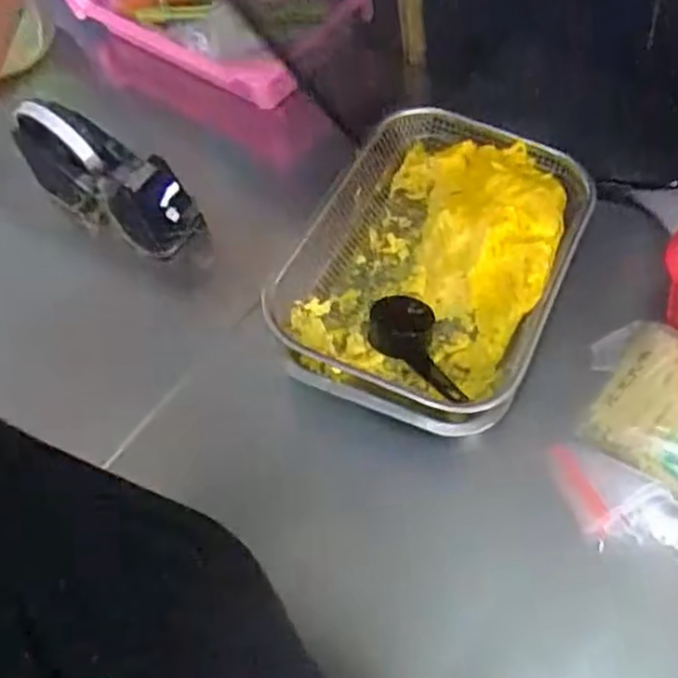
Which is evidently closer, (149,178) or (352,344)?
(352,344)

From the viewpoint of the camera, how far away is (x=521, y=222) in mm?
628

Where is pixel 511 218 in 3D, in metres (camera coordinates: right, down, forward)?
(0.154, -0.106, 0.629)

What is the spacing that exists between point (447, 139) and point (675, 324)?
0.966ft

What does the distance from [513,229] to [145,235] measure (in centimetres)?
35.6

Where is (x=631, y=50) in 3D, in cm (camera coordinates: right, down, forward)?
(33.5, -32.8, 80.6)

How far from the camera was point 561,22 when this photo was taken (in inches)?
31.09

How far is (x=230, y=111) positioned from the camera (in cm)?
99.9

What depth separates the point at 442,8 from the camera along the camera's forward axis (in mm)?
789

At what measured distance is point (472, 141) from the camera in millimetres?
706

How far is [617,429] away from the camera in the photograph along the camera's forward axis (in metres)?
0.539

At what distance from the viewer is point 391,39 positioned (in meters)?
0.835

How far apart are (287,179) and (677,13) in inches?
22.14

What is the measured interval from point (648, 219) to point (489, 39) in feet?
0.952

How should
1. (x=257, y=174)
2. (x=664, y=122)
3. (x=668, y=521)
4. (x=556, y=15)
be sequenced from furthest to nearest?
(x=257, y=174) → (x=664, y=122) → (x=556, y=15) → (x=668, y=521)

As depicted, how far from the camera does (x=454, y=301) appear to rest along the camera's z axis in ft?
2.117

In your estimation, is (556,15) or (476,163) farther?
(556,15)

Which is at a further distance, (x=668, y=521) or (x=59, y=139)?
(x=59, y=139)

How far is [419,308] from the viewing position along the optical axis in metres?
0.623

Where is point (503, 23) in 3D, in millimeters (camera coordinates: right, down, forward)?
(184, -343, 801)

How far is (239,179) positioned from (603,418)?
2.411 feet

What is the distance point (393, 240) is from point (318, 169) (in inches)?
15.66

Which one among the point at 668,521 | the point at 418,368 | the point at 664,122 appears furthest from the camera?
the point at 664,122
